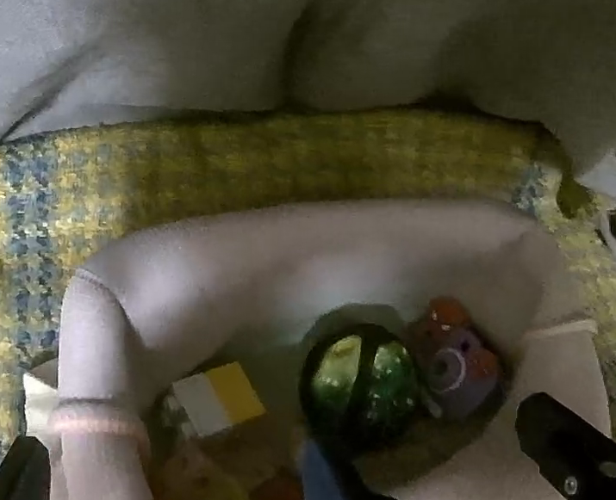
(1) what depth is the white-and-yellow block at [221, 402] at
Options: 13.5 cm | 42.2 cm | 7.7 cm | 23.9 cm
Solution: 23.9 cm
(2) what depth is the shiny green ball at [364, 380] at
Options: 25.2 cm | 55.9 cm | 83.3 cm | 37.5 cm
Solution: 25.2 cm
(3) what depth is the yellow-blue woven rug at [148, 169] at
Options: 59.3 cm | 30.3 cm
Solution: 30.3 cm
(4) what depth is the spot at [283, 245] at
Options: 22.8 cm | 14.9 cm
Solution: 22.8 cm
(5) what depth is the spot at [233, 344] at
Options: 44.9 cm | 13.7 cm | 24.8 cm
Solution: 24.8 cm
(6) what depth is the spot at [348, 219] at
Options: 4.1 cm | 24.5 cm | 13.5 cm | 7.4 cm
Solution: 24.5 cm
